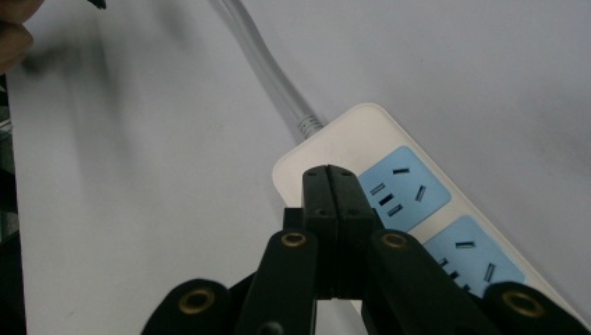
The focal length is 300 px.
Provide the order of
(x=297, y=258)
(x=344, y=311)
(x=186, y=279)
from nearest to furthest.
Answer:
1. (x=297, y=258)
2. (x=344, y=311)
3. (x=186, y=279)

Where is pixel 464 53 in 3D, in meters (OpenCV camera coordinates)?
(0.108, -0.072, 0.191)

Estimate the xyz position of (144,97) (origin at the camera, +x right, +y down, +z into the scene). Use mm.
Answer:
(-118, -55, 237)

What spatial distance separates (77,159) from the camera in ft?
0.757

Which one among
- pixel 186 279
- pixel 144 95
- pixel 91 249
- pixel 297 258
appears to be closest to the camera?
pixel 297 258

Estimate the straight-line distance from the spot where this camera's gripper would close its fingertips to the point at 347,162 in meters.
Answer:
0.046

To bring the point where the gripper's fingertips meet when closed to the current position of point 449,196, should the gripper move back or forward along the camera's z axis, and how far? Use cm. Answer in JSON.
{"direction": "forward", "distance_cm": 2.5}

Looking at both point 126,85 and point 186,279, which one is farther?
point 126,85

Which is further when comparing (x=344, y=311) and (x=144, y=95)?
(x=144, y=95)

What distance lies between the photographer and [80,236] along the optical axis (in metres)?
0.208

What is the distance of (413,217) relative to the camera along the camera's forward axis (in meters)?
0.138

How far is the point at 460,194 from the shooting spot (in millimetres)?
137

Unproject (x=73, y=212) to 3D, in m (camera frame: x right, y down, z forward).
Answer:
(-0.159, 0.033, 0.215)

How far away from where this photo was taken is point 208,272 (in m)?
0.180

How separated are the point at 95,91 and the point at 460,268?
287 millimetres

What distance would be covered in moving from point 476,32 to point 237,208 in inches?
7.48

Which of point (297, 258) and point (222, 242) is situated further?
point (222, 242)

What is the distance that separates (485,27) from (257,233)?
196mm

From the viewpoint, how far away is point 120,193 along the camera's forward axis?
212 mm

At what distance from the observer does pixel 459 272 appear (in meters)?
0.128

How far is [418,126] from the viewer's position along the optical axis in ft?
0.599

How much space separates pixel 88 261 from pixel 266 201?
0.419 feet

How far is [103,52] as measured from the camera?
0.265 meters

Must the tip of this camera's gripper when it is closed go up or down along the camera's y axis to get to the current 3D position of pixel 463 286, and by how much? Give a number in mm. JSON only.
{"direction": "down", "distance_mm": 43}

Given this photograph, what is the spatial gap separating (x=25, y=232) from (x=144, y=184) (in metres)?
0.098

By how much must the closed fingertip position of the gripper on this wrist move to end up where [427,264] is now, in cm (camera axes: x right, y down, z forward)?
(1.8, 1.3, -5.1)
